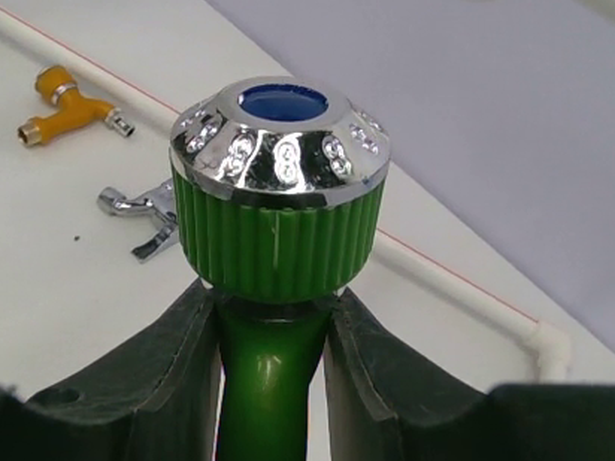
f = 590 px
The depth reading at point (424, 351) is 59.0 cm.
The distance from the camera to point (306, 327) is 11.3 cm.
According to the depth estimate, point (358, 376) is 8.6 cm from the camera.
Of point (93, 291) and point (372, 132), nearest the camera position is point (372, 132).
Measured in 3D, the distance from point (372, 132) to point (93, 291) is 43.5 cm.
